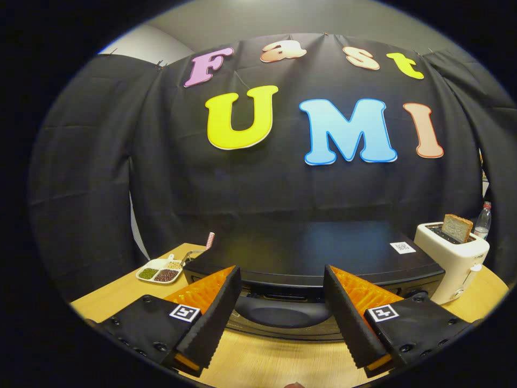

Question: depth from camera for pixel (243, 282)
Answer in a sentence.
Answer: The depth is 172 mm.

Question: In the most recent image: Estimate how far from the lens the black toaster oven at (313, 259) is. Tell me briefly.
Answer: Looks like 202 mm.

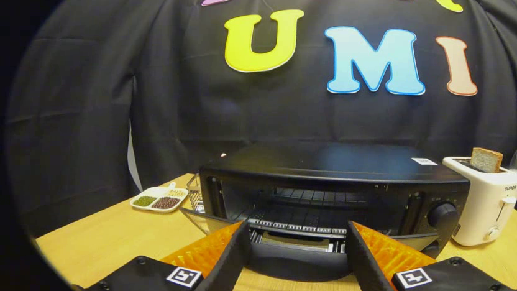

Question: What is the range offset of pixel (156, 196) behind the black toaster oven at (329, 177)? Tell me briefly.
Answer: Just about 341 mm.

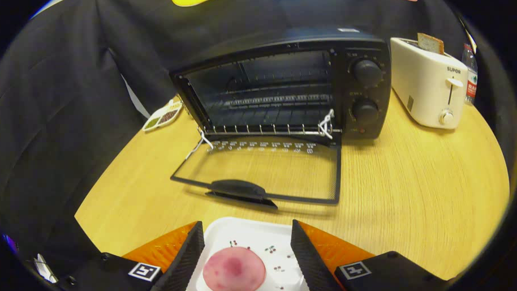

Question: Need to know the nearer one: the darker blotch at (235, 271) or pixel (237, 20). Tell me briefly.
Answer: The darker blotch at (235, 271).

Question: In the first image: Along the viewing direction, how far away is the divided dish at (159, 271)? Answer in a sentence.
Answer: I'd say 454 mm.

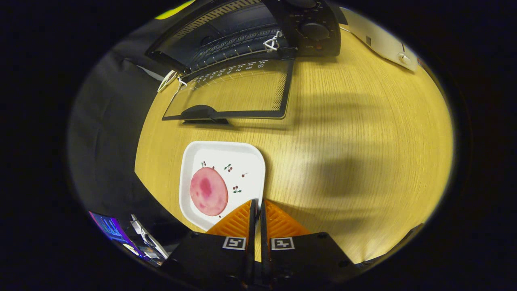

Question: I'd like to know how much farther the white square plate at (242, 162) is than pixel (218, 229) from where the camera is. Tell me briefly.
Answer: About 88 mm.

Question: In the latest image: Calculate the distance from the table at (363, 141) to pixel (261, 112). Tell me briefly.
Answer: Somewhere around 121 mm.

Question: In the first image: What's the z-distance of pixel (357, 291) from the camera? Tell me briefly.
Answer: Somewhere near 83 mm.

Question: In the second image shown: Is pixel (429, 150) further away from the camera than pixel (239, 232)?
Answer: Yes

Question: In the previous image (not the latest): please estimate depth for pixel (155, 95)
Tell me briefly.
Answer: 887 mm from the camera.

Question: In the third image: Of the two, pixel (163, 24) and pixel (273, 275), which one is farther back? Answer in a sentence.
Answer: The farther one is pixel (163, 24).

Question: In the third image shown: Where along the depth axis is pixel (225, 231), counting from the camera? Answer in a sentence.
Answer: It's 224 mm away.

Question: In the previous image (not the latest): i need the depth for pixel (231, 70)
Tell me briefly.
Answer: Estimated at 417 mm.

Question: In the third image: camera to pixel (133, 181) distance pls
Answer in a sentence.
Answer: I'd say 379 mm.

